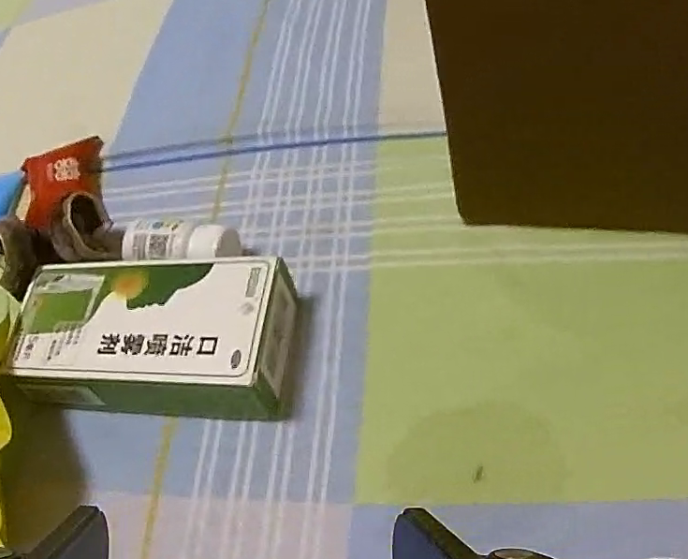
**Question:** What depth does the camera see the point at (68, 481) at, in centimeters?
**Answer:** It's roughly 25.9 cm from the lens.

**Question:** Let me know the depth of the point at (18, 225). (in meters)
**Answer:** That's 0.281 m.

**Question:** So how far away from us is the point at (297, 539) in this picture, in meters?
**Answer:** Around 0.231 m.

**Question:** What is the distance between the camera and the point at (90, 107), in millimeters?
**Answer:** Depth: 395 mm.

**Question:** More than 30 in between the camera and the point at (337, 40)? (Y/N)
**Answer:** N.

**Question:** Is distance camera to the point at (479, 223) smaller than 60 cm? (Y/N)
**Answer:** Y.

